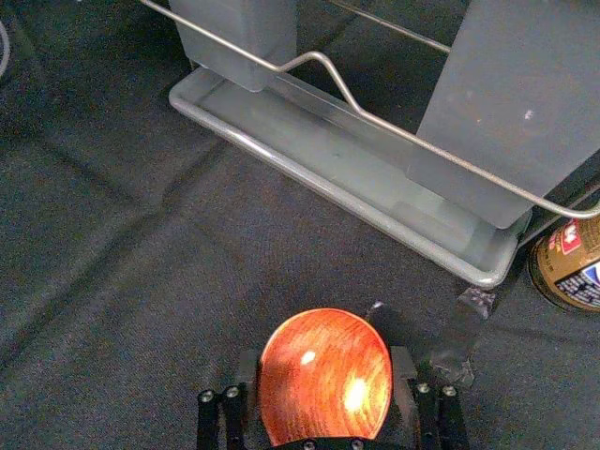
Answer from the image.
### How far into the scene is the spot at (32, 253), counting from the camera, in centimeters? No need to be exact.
22 centimeters

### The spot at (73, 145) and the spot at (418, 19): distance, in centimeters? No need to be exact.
29 centimeters

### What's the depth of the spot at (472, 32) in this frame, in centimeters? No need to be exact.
12 centimeters

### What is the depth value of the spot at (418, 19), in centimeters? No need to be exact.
32 centimeters

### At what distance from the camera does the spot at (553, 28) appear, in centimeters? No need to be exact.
10 centimeters

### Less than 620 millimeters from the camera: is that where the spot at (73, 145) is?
Yep

